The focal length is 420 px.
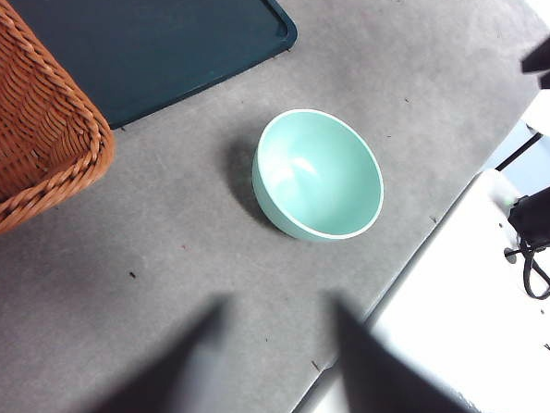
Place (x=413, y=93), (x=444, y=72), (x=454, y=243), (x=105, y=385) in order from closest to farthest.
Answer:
1. (x=105, y=385)
2. (x=454, y=243)
3. (x=413, y=93)
4. (x=444, y=72)

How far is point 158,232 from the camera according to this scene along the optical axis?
32.6 cm

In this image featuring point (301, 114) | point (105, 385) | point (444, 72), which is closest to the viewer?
point (105, 385)

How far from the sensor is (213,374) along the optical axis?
8.8cm

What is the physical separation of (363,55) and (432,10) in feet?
0.673

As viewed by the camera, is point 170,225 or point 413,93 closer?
point 170,225

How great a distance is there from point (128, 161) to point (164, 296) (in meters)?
0.112

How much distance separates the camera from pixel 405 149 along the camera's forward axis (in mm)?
489

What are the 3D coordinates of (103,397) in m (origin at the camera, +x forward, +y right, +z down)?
(0.271, -0.109, 0.121)

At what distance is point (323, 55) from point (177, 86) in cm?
19.7

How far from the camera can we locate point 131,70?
0.368m

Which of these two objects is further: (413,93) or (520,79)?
(520,79)

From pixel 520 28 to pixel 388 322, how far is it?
660mm

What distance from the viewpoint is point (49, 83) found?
0.896 ft

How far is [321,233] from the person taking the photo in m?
0.317

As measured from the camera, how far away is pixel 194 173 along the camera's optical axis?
0.359m

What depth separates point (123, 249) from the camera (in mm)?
310

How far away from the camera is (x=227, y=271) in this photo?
13.30 inches

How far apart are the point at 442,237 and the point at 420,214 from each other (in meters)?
0.035

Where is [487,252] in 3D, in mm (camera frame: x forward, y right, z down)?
(479, 242, 52)

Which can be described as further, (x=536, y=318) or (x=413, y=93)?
(x=413, y=93)

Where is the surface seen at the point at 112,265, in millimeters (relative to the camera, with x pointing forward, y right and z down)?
(303, -116, 42)

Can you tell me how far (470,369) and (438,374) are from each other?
0.137ft
